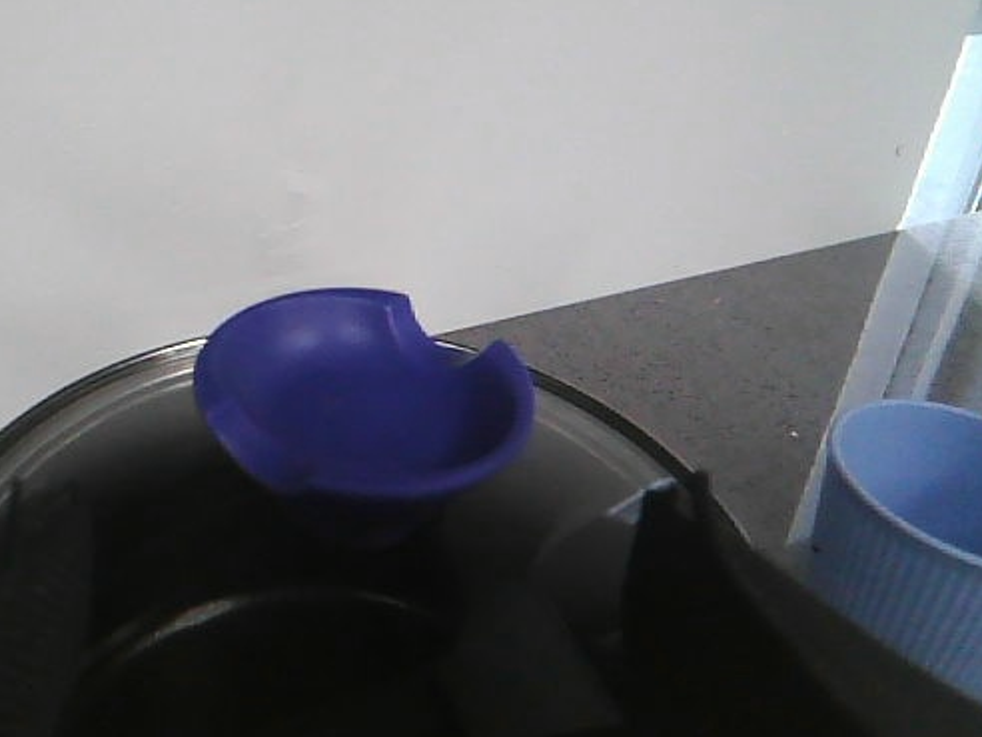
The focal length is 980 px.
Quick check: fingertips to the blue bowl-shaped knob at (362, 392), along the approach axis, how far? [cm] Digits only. 6
